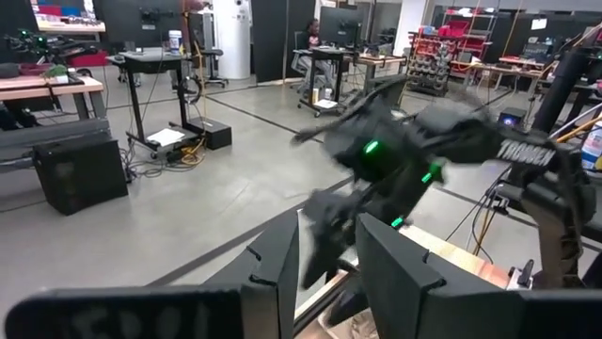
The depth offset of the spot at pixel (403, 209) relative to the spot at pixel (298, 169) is -2.71 meters.
